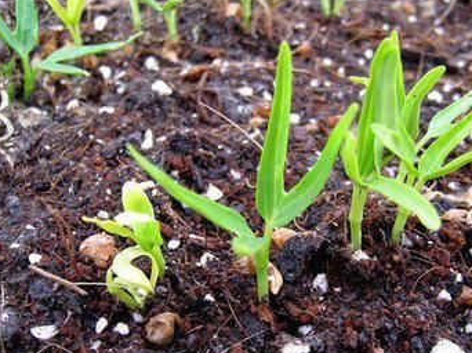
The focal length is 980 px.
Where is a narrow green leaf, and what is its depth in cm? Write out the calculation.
Position in the image: (275, 141)
Edges: (265, 219), (287, 44)
Size in pixels = √((287 - 265)² + (219 - 44)²) = 176 px
True size ≈ 2.8 cm
Depth = focal length × true size / size in pixels = 980 × 2.8 / 176 = 15.6 cm
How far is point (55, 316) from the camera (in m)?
0.171
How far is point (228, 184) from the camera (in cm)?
20.2
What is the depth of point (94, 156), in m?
0.205
